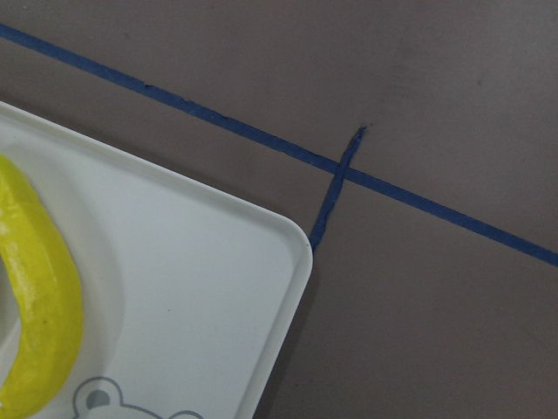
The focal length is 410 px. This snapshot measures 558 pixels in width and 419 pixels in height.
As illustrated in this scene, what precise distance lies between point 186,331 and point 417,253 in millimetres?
186

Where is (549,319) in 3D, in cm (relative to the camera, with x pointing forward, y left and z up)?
(32.0, -21.5, -8.6)

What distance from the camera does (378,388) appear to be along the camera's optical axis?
1.010 feet

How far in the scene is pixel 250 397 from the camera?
0.296 metres

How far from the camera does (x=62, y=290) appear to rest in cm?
27.7

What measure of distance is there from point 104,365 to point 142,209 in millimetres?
117

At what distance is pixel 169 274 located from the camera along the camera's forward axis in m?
0.301

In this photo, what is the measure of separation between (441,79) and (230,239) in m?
0.213

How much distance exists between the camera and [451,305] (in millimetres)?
316

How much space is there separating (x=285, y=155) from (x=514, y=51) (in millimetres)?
211

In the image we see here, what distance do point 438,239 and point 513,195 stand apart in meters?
0.072

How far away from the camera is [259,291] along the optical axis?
0.304 meters

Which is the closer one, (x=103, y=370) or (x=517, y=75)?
(x=103, y=370)

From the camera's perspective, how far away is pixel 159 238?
11.92 inches

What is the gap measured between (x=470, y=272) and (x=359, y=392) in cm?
12.7

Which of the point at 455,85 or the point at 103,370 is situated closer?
the point at 103,370

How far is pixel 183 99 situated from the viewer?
1.029 feet

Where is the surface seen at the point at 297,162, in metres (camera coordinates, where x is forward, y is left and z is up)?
(0.316, -0.014, 0.038)

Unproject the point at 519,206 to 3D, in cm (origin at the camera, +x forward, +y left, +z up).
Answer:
(32.5, -19.3, 0.4)

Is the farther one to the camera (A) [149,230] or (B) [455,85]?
(B) [455,85]

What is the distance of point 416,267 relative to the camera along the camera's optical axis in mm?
316
